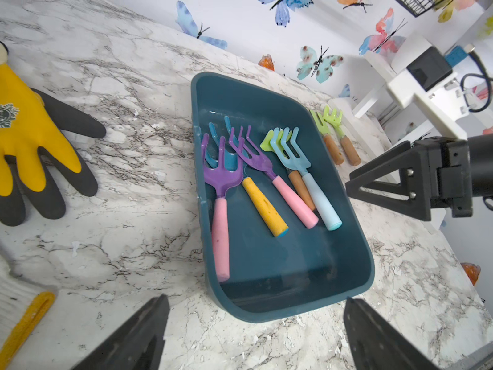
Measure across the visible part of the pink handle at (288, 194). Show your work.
Actual size ≈ 10.1 cm
Edges: (274, 178), (314, 225)
Size in pixels = √((314 − 274)² + (225 − 178)²) = 62 px
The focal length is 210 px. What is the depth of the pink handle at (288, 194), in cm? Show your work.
Distance from the camera = focal length × actual size / size in pixels = 210 × 10.1 / 62 = 34.2 cm
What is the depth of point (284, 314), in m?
0.203
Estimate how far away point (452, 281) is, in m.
0.494
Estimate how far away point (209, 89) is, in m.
0.359
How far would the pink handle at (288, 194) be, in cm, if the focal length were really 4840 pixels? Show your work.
Distance from the camera = focal length × actual size / size in pixels = 4840 × 10.1 / 62 = 788.5 cm
